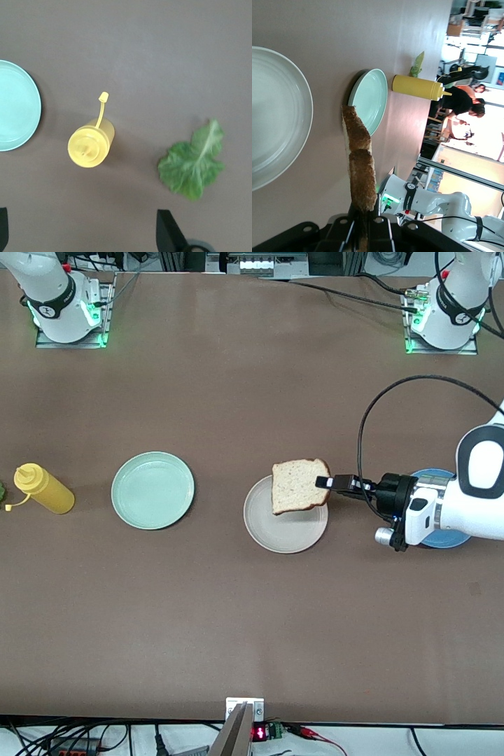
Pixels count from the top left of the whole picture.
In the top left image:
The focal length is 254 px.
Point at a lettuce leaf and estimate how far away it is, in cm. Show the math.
Position in the image: (192, 162)
Opposite edges: (170, 189), (222, 130)
Size in the image = sqrt((222 - 170)^2 + (189 - 130)^2) = 79 px
True size ≈ 16.2 cm
Depth = focal length * true size / size in the image = 254 * 16.2 / 79 = 52.1 cm
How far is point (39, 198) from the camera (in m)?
0.582
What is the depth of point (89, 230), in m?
0.573
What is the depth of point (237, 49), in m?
0.491
